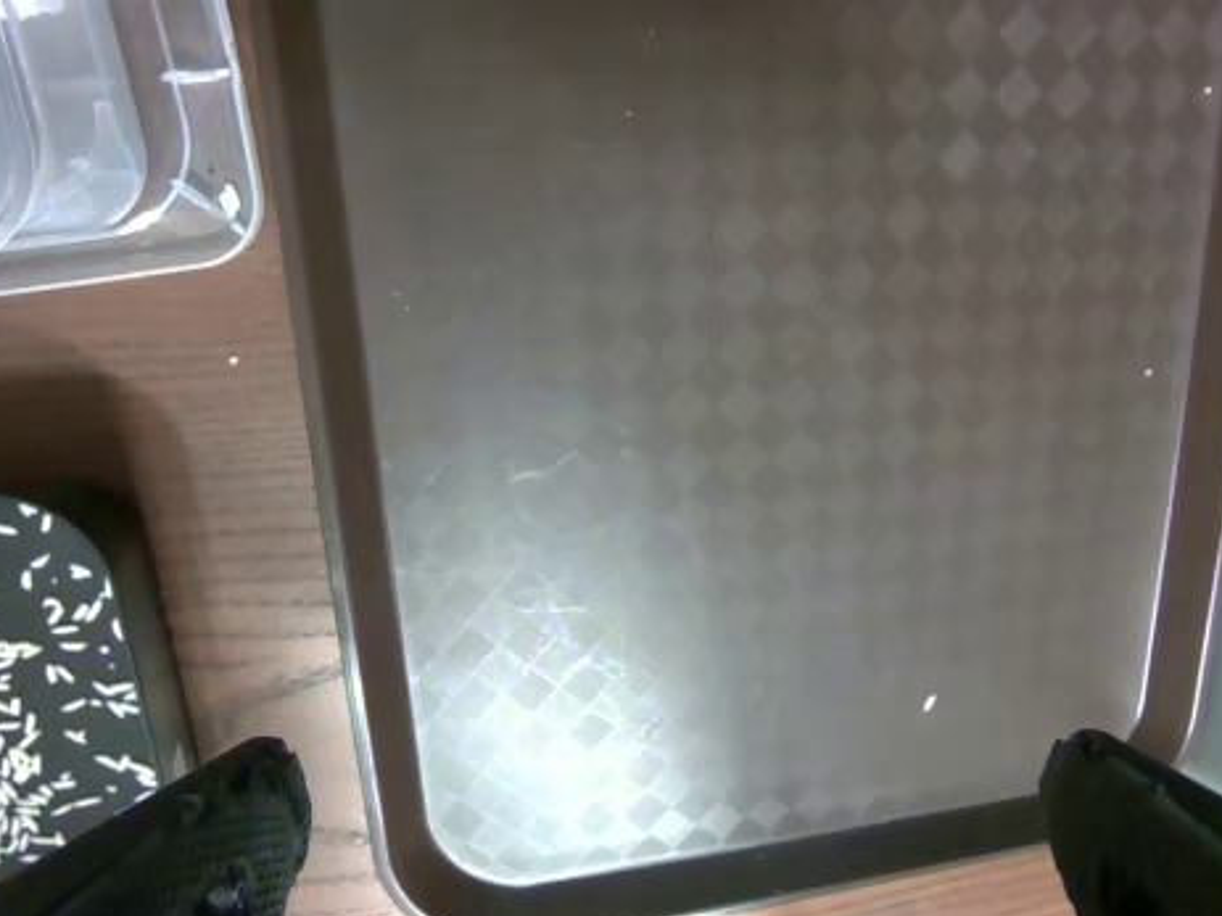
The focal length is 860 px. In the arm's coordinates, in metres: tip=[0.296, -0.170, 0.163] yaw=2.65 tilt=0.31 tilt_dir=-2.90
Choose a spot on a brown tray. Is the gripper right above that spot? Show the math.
Brown tray: pixel (782, 294)
Going straight down, the gripper lands at: (532, 451)
Error right in the picture ≈ 0.076 m
Error up in the picture ≈ 0.045 m
Picture right, in the arm's axes = (cos(yaw), sin(yaw)) = (cos(2.65), sin(2.65)) = (-0.882, 0.472)
Picture up, in the arm's axes = (-sin(yaw), cos(yaw)) = (-0.472, -0.882)
Move = error right · picture right + error up · picture up = 0.076 · (-0.882, 0.472) + 0.045 · (-0.472, -0.882) = (-0.088, -0.004) m
Goal = tip + move = (0.296, -0.170) + (-0.088, -0.004) = (0.208, -0.174) m
Length of the move = √((-0.088)² + (-0.004)²) = 0.088 m
Lined up (within 0.02 m)? 0.088 ≥ 0.02, so no
